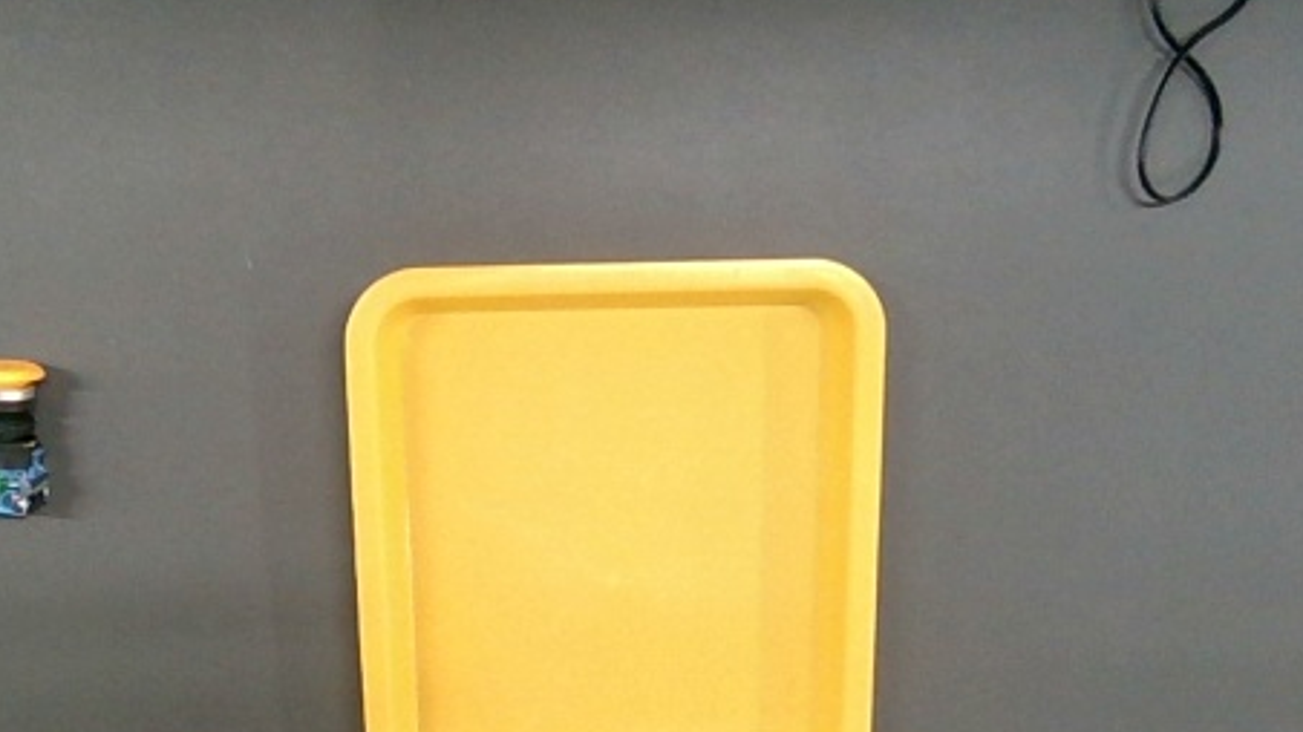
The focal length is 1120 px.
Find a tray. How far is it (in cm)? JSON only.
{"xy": [615, 462], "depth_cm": 58.4}
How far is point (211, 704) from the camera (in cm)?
61.1
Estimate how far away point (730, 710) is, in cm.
61.1
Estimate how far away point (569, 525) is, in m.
0.590
